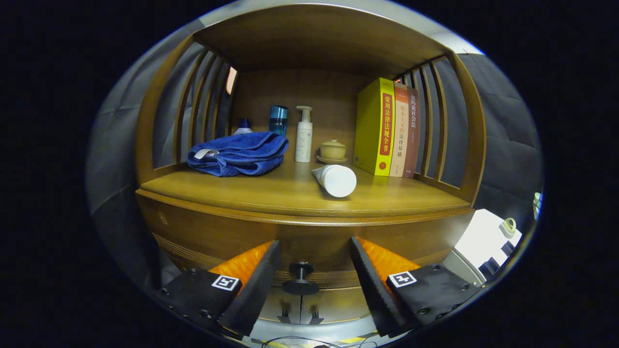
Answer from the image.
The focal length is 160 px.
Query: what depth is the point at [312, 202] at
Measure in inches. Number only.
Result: 6.4
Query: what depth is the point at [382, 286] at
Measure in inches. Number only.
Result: 2.6
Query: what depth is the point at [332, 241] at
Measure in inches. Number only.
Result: 5.6
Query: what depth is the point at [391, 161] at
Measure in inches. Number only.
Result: 13.4
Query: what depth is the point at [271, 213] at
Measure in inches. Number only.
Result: 5.7
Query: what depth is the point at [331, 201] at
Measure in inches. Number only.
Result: 6.7
